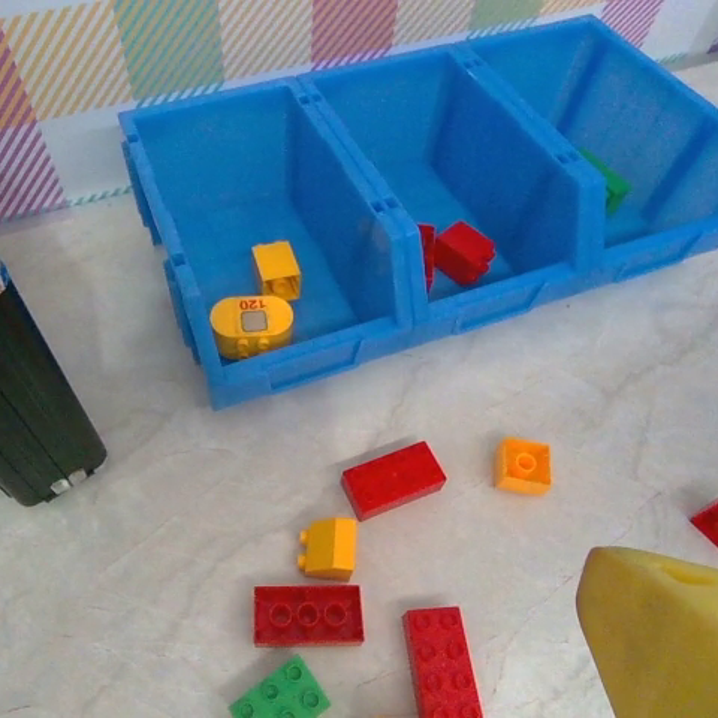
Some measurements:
(1) Is the red lego seen at x=292, y=614 more likely than the long blue plastic bin seen at x=328, y=160 to fit entirely within the robot hand?
Solution: Yes
(2) Compared with the red lego seen at x=292, y=614, is the long blue plastic bin seen at x=328, y=160 the object that calls for a wider grip from the robot hand?
Solution: Yes
